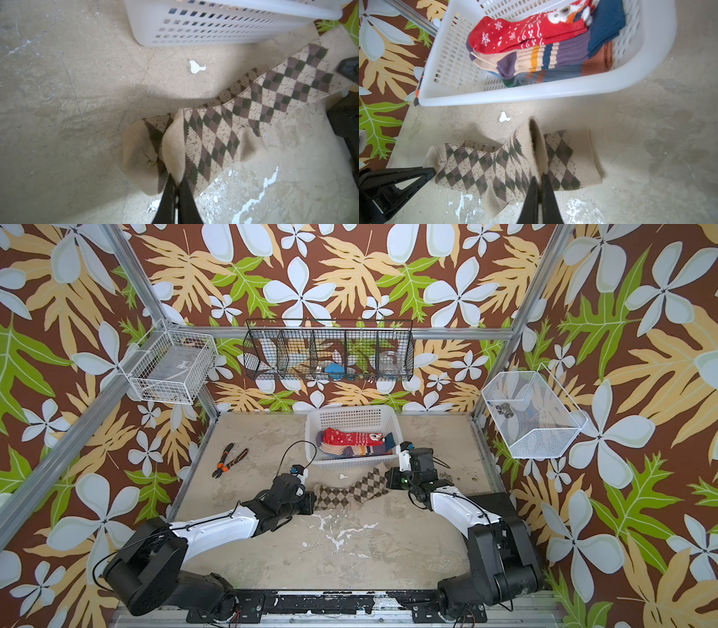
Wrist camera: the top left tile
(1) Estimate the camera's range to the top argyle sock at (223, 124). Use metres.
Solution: 0.176 metres
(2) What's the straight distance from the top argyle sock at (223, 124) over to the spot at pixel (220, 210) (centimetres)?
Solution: 10.5 centimetres
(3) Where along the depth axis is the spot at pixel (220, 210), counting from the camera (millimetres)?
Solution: 163 millimetres
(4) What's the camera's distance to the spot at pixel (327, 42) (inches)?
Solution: 6.2 inches
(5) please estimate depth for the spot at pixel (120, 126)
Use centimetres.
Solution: 14.0 centimetres
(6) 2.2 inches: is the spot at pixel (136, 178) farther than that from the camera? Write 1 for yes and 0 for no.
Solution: 1
